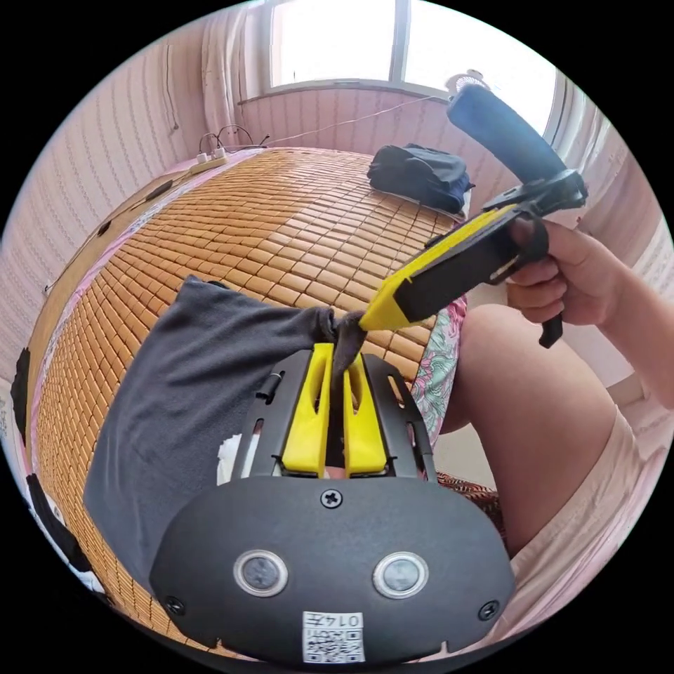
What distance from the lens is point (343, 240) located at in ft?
1.030

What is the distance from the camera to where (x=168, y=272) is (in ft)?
0.926

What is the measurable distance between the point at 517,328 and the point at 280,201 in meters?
0.511

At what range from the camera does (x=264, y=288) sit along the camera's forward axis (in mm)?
260

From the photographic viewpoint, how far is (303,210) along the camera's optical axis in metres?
0.357

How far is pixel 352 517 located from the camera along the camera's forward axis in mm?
41

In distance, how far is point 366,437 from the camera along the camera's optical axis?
0.069 meters

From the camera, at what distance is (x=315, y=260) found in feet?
0.950

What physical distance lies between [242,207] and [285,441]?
0.521m

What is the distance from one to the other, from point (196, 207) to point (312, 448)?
682 millimetres

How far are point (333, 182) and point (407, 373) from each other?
526 mm

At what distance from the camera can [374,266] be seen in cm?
28.9

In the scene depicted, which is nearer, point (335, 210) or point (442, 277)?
point (442, 277)

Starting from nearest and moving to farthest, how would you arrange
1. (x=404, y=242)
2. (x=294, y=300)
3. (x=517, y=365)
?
1. (x=517, y=365)
2. (x=294, y=300)
3. (x=404, y=242)

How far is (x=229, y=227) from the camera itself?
33.6 centimetres

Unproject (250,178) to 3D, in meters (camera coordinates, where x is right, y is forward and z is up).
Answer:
(-0.289, 0.470, 0.537)

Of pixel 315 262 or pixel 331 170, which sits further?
pixel 331 170

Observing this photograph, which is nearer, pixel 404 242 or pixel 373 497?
pixel 373 497

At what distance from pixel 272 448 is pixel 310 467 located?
1.5 centimetres

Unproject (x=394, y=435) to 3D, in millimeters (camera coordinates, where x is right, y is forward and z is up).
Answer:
(21, 69, -35)

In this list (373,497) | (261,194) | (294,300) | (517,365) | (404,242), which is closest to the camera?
(373,497)

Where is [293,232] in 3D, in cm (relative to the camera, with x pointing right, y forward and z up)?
(-8.4, 32.0, 20.2)

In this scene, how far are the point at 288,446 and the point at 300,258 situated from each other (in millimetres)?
285
